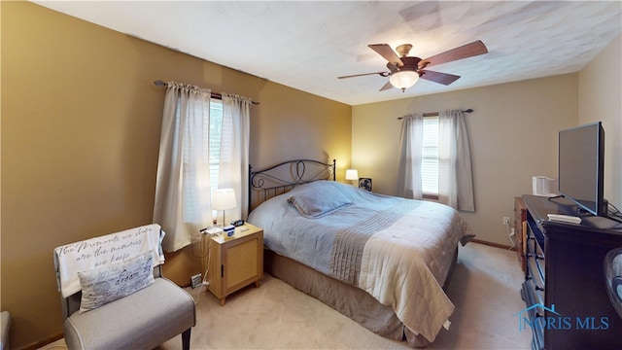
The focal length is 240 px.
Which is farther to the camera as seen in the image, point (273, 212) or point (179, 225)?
point (273, 212)

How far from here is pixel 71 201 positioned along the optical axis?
71.9 inches

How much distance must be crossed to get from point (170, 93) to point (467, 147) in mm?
4073

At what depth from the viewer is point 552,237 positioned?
1450 millimetres

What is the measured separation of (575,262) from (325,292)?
1783mm

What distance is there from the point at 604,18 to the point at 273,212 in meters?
3.27

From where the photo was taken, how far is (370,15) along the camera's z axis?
5.65ft

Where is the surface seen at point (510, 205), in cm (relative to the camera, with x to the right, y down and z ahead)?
(295, 45, 350)

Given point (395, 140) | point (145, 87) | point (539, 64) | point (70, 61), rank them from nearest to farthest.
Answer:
1. point (70, 61)
2. point (145, 87)
3. point (539, 64)
4. point (395, 140)

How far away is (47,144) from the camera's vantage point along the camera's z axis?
1716 millimetres

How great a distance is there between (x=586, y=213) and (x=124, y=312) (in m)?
3.16

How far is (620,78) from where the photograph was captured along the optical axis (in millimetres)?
1963

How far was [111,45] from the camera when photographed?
197 cm

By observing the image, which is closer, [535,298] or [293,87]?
[535,298]

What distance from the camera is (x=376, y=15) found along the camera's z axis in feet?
5.64

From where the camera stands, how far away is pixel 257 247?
250cm

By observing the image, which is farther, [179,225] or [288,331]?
[179,225]

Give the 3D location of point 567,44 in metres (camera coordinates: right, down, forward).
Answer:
(2.39, -1.22, 2.21)

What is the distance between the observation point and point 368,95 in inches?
163

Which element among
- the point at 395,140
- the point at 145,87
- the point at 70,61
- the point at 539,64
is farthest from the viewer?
the point at 395,140

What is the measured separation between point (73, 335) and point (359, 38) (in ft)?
9.30

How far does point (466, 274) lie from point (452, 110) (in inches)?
98.0

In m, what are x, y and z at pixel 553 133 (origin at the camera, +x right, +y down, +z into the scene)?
(3.25, -0.55, 3.18)
